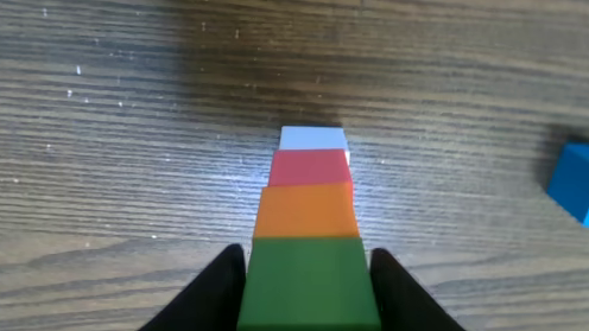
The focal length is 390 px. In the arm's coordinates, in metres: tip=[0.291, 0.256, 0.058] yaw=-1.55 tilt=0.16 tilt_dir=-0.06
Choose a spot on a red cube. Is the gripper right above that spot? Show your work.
Red cube: at (310, 169)
Going straight down, the gripper lands at: (304, 162)
Gap right in the picture ≈ 0.001 m
Gap up in the picture ≈ 0.016 m
Picture right, in the arm's axes = (cos(yaw), sin(yaw)) = (cos(-1.55), sin(-1.55)) = (0.021, -1.000)
Picture up, in the arm's axes = (-sin(yaw), cos(yaw)) = (1.000, 0.021)
Move = gap right × picture right + gap up × picture up = 0.001 × (0.021, -1.000) + 0.016 × (1.000, 0.021) = (0.016, -0.001) m
New position = tip + move = (0.291, 0.256) + (0.016, -0.001) = (0.307, 0.255) m
Distance to move = √(0.016² + (-0.001)²) = 0.016 m
Lined up (within 0.02 m)? 0.016 < 0.02, so yes
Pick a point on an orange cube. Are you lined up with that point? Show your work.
Orange cube: at (308, 212)
Going straight down, the gripper lands at: (304, 162)
Gap right in the picture ≈ 0.000 m
Gap up in the picture ≈ 0.014 m, ignoring height (the point only appears below the landing spot because of the viewpoint)
Picture right, in the arm's axes = (cos(yaw), sin(yaw)) = (cos(-1.55), sin(-1.55)) = (0.021, -1.000)
Picture up, in the arm's axes = (-sin(yaw), cos(yaw)) = (1.000, 0.021)
Move = gap right × picture right + gap up × picture up = 0.000 × (0.021, -1.000) + 0.014 × (1.000, 0.021) = (0.014, 0.000) m
New position = tip + move = (0.291, 0.256) + (0.014, 0.000) = (0.305, 0.256) m
Distance to move = √(0.014² + 0.000²) = 0.014 m
Lined up (within 0.02 m)? 0.014 < 0.02, so yes
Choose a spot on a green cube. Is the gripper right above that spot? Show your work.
Green cube: at (308, 286)
Going straight down, the gripper lands at: (304, 162)
Gap right in the picture ≈ 0.000 m
Gap up in the picture ≈ 0.011 m, ignoring height (the point only appears below the landing spot because of the viewpoint)
Picture right, in the arm's axes = (cos(yaw), sin(yaw)) = (cos(-1.55), sin(-1.55)) = (0.021, -1.000)
Picture up, in the arm's axes = (-sin(yaw), cos(yaw)) = (1.000, 0.021)
Move = gap right × picture right + gap up × picture up = 0.000 × (0.021, -1.000) + 0.011 × (1.000, 0.021) = (0.011, 0.000) m
New position = tip + move = (0.291, 0.256) + (0.011, 0.000) = (0.302, 0.256) m
Distance to move = √(0.011² + 0.000²) = 0.011 m
Lined up (within 0.02 m)? 0.011 < 0.02, so yes
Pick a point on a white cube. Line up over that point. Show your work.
White cube: at (314, 139)
Going straight down, the gripper lands at: (304, 162)
Gap right in the picture ≈ 0.003 m
Gap up in the picture ≈ 0.017 m
Picture right, in the arm's axes = (cos(yaw), sin(yaw)) = (cos(-1.55), sin(-1.55)) = (0.021, -1.000)
Picture up, in the arm's axes = (-sin(yaw), cos(yaw)) = (1.000, 0.021)
Move = gap right × picture right + gap up × picture up = 0.003 × (0.021, -1.000) + 0.017 × (1.000, 0.021) = (0.017, -0.003) m
New position = tip + move = (0.291, 0.256) + (0.017, -0.003) = (0.308, 0.253) m
Distance to move = √(0.017² + (-0.003)²) = 0.017 m
Already lined up (within 0.02 m)? 0.017 < 0.02, so yes
